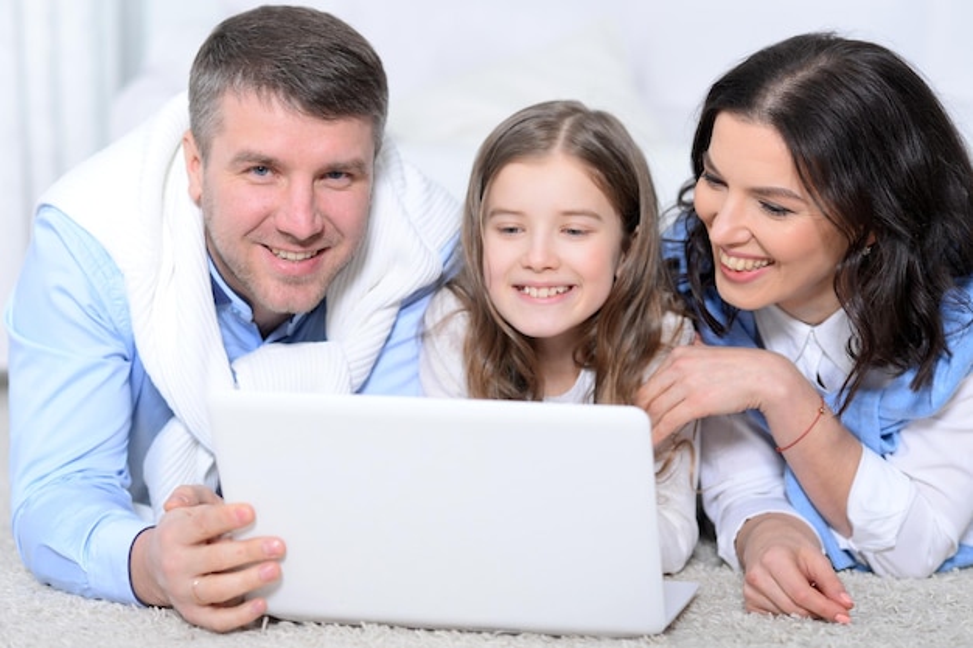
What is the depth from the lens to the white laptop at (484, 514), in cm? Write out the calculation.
Opposite edges: (224, 498), (656, 517)
Physical size parallel to the image plane ~ 29.1 cm
Size in the image = sqrt((656 - 224)**2 + (517 - 498)**2) = 432 px
Focal length ~ 2360 px
Depth = focal length * physical size / size in the image = 2360 * 29.1 / 432 = 159.0 cm
